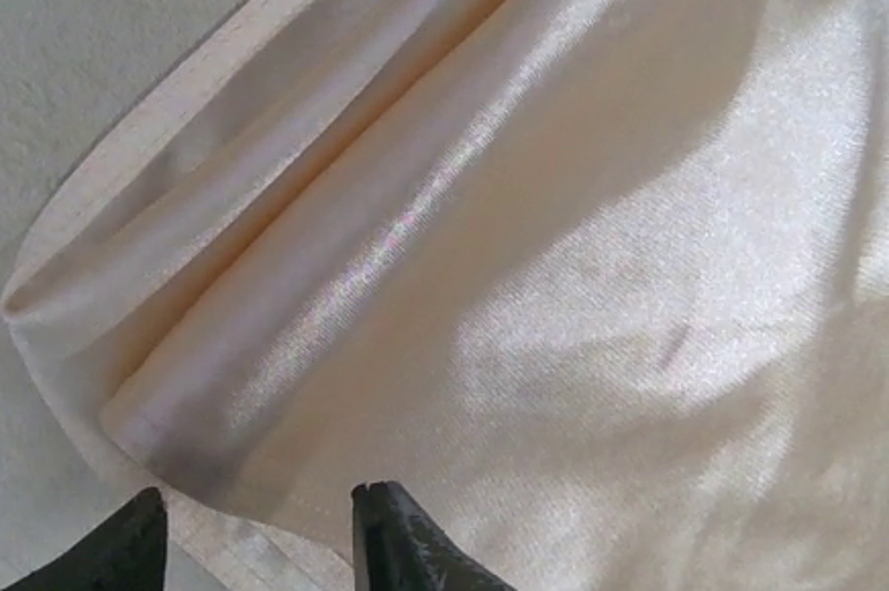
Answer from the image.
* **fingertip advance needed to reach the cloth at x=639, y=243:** 64 mm.
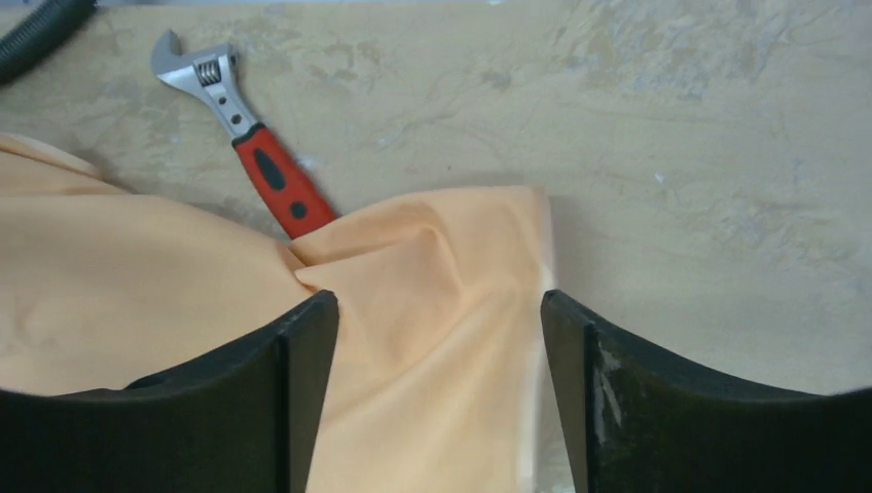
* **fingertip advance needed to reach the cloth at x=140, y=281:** 109 mm.
